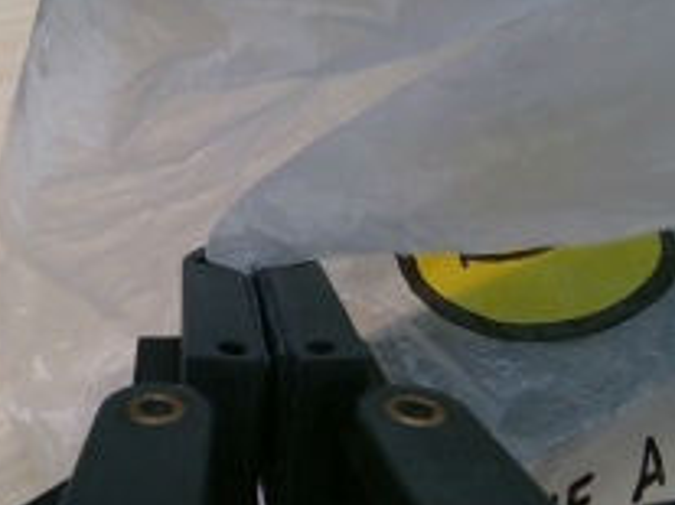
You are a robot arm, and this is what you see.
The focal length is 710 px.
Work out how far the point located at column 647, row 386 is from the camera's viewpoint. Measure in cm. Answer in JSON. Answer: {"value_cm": 16.9}
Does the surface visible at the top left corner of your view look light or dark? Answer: It looks light, with a pale beige colour.
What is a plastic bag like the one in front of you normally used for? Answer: It is normally used for holding and carrying things.
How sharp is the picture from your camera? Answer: The picture is rather soft and low in resolution, so fine details look blurry.
